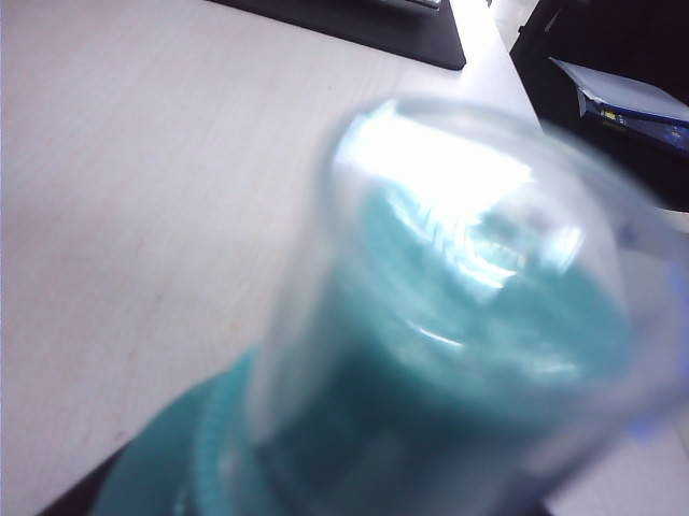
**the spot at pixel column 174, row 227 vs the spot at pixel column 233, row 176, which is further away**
spot at pixel column 233, row 176

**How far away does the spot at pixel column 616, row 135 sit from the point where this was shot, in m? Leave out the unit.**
0.991

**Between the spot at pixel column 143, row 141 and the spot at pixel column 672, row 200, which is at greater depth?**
spot at pixel column 672, row 200

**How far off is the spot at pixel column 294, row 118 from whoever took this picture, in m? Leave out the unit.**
0.237

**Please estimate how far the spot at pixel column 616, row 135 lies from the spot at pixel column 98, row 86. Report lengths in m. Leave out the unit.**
1.023

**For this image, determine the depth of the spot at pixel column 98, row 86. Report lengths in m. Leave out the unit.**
0.213

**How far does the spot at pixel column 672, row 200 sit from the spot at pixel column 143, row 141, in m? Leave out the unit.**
1.137

